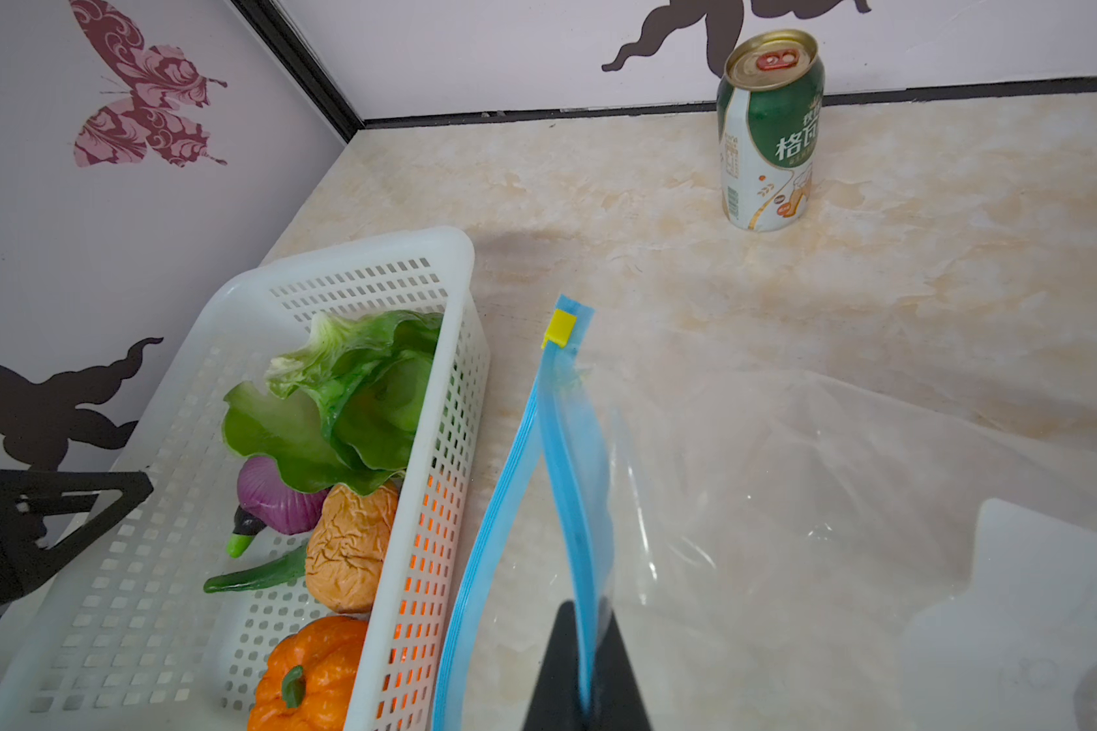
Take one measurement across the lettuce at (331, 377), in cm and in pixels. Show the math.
Real span ≈ 11.8 cm
Endpoints: (323, 487), (336, 316)
Span in the image = sqrt((336 - 323)^2 + (487 - 316)^2) = 171 px
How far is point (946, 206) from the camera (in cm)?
31.6
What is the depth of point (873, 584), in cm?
23.0
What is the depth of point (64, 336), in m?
0.496
